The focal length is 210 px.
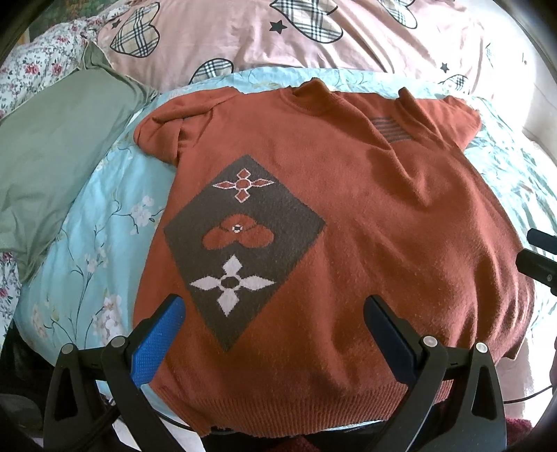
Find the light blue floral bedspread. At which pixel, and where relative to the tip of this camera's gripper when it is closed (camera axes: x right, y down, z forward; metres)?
[90, 250], offset (-0.266, -0.010, 0.098)

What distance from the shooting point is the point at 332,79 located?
0.444m

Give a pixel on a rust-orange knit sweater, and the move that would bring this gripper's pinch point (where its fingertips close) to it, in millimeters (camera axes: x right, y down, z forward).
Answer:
(365, 216), offset (101, -54, 91)

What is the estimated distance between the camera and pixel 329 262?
0.190 m

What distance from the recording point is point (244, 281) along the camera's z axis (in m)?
0.181

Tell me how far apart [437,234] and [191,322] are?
257mm

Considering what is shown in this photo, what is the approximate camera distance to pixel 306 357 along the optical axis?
137 millimetres

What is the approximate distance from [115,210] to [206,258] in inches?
8.06

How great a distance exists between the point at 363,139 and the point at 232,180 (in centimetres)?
22.3

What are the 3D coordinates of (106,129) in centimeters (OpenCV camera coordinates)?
(-40.2, -25.0, 35.1)

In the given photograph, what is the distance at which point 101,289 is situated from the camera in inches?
7.58

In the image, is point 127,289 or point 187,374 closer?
point 187,374

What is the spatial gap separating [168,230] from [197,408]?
0.186 meters

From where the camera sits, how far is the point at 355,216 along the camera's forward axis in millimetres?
223

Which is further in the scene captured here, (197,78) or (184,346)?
(197,78)

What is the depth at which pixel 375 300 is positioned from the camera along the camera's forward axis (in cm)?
9.3

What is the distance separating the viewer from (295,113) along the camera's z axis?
0.362 meters

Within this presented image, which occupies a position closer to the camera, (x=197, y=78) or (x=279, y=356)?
(x=279, y=356)

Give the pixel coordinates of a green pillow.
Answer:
(59, 146)

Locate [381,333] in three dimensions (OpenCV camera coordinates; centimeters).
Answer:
(4.9, 4.6, 8.3)
